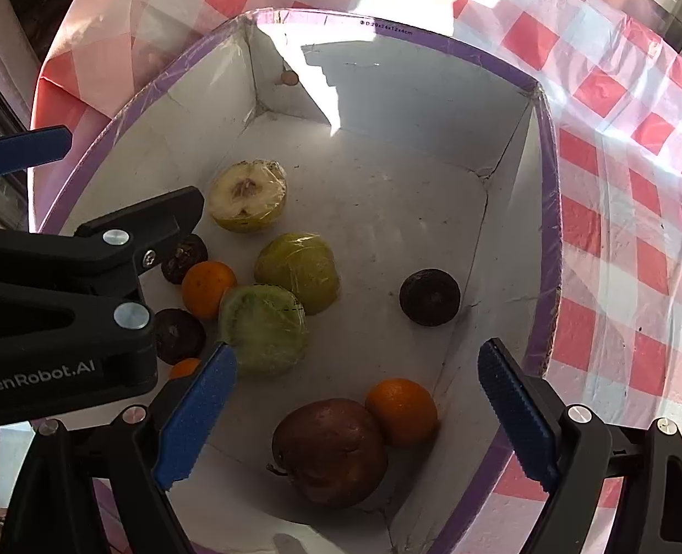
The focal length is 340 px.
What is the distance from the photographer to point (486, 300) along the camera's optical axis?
0.203 metres

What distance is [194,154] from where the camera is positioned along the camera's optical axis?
25.0cm

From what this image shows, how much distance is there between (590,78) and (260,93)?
374 millimetres

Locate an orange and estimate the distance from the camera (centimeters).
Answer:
[402, 411], 18.1 centimeters

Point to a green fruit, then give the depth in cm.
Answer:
[299,270], 22.1 cm

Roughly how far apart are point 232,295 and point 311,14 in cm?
21.7

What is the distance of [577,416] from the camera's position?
6.2 cm

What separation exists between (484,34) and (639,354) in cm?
36.9

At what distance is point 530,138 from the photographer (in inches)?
7.26

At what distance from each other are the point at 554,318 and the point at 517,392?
5.8cm

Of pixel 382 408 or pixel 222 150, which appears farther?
pixel 222 150

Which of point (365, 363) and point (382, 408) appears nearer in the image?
point (382, 408)

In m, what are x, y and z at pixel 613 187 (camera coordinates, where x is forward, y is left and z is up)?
(0.285, -0.311, 0.097)

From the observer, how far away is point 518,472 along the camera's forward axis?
19.3 cm

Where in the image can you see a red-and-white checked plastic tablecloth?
(660, 248)

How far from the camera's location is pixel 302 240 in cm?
23.6

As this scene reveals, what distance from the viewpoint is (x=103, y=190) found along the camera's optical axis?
0.581 feet

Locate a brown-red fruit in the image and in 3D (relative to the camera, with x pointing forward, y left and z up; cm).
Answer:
(329, 452), at (15.4, 0.6, -8.8)

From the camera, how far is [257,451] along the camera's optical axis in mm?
204

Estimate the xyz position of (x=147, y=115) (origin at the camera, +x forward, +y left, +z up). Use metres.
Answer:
(0.185, 0.134, 0.107)

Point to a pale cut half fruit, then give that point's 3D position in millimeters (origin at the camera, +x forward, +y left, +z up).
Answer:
(247,195), at (239, 69, 59)

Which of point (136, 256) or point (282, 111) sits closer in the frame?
point (136, 256)
